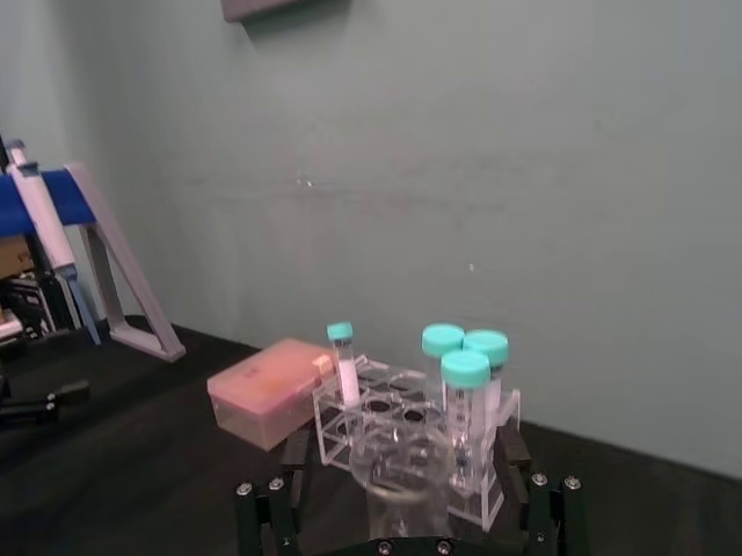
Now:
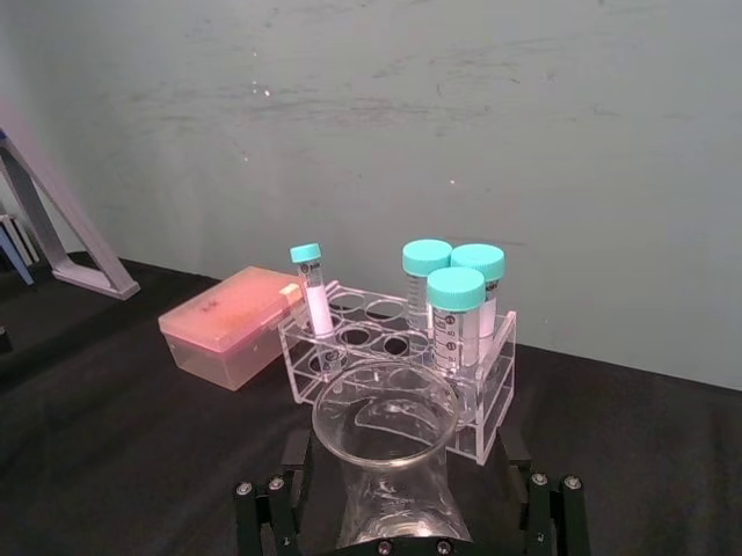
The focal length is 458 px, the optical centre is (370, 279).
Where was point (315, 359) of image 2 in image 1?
[343, 424]
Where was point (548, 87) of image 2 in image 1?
[558, 190]
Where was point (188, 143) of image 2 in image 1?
[235, 221]
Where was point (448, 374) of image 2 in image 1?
[457, 443]
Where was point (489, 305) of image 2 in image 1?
[495, 384]
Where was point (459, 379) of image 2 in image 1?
[467, 448]
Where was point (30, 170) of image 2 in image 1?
[110, 247]
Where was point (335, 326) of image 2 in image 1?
[361, 395]
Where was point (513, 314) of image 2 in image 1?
[516, 393]
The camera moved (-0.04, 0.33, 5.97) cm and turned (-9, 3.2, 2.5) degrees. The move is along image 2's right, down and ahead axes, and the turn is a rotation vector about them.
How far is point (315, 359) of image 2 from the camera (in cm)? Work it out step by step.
Same point in image 1: (343, 424)
Lens distortion: small
Without the rotation = (343, 424) rotated by (9, -3.2, -2.5) degrees = (323, 350)
Shift in y = 350 − 359 = -9 px, too small to triangulate
Estimated depth ≈ 36.4 cm
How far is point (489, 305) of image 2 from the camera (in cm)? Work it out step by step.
Same point in image 1: (495, 384)
Lens distortion: small
Without the rotation = (495, 384) rotated by (9, -3.2, -2.5) degrees = (468, 305)
Shift in x = 468 − 489 = -21 px
Pixels from centre = 468 − 370 = 98 px
Depth = (focal length × move right − pixels from centre × move ahead) / shift = (458 × (-0.04) − 98 × 5.97) / (-21) = (-18.32 − 585.06) / (-21) = -603.38 / (-21) = 28.7 cm
